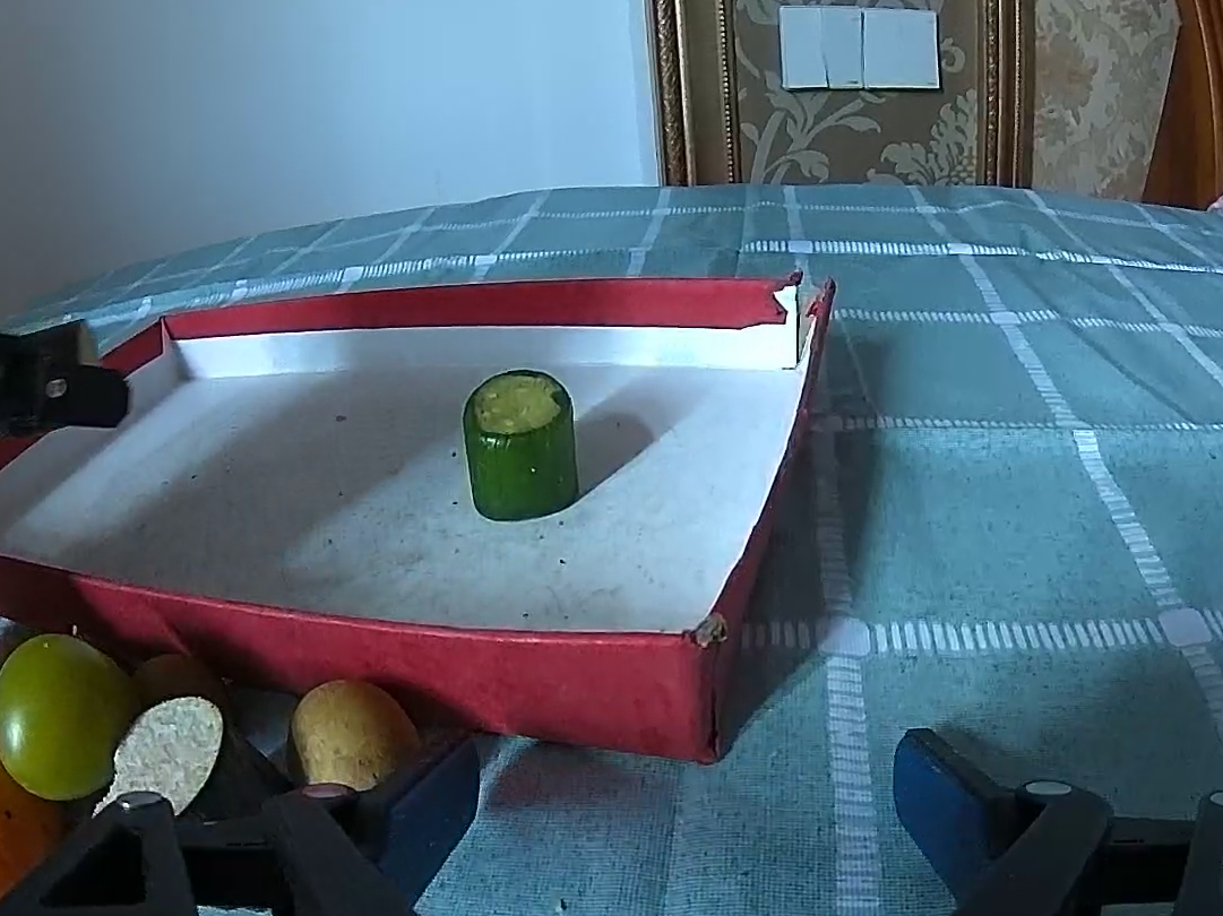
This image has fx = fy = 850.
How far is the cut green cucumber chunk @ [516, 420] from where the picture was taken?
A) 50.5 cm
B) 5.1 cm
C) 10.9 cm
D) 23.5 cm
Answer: D) 23.5 cm
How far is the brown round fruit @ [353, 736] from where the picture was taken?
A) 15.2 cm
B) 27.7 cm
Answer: A) 15.2 cm
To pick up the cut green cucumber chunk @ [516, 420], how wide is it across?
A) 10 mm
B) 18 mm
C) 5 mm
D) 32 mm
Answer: D) 32 mm
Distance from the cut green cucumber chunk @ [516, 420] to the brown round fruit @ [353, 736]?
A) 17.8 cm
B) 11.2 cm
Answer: B) 11.2 cm
